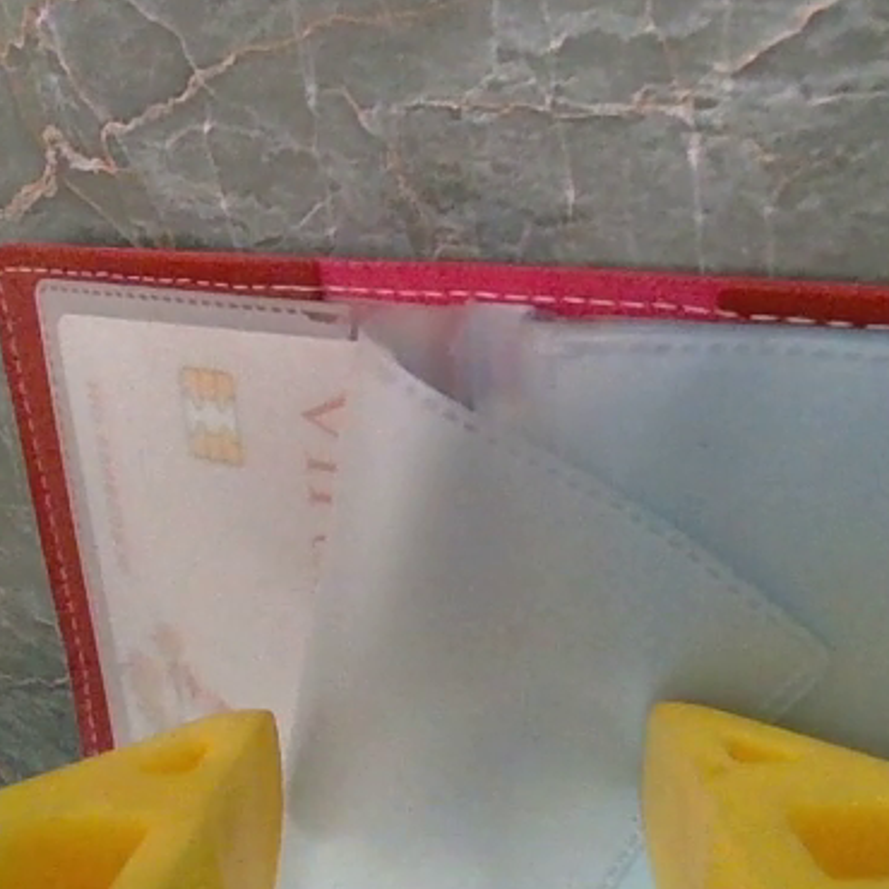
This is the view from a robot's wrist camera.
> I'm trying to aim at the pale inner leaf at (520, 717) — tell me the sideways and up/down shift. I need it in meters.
0.006 m right, then 0.001 m up
